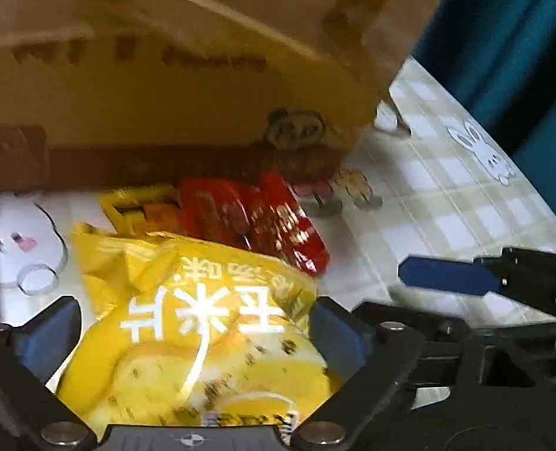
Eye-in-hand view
### Is the cardboard box near column 114, row 8 out past 7 centimetres from the camera? (Y/N)
Y

### 4.7 centimetres: is the surface at column 272, row 449 farther than that from the camera? (Y/N)
Y

### What's the range from the camera to the checked tablecloth near column 437, row 202?
approximately 33 centimetres

### If I'm looking through this camera, how far away is the surface at column 226, row 31?
approximately 16 centimetres

